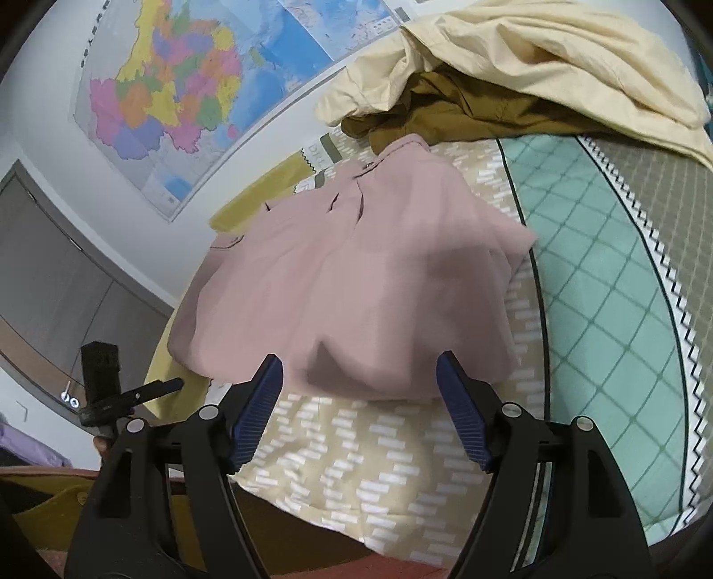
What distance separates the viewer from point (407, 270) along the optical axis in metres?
0.142

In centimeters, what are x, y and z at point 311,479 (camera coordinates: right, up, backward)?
(-2.9, -12.1, -14.3)

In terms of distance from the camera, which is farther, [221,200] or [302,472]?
[221,200]

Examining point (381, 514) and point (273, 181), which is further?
point (273, 181)

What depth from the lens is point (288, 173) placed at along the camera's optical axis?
1.783 feet

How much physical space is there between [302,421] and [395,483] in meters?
0.085

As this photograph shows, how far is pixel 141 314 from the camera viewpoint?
119.9cm

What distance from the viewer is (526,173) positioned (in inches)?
7.28

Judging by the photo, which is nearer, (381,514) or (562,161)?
(381,514)

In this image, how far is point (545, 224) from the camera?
0.152 m

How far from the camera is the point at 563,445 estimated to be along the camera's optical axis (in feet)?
0.177

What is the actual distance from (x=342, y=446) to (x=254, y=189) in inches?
23.93

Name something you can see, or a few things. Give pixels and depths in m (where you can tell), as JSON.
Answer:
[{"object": "map", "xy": [178, 89], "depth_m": 0.387}, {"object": "teal checked cover", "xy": [601, 303]}, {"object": "beige patterned cover", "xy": [356, 454], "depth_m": 0.142}]

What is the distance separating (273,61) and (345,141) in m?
0.215

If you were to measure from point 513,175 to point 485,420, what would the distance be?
20.8cm

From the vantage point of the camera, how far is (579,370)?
0.099m

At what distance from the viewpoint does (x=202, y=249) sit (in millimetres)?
894

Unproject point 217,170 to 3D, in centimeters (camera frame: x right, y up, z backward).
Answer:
(-35.5, 30.2, -58.8)
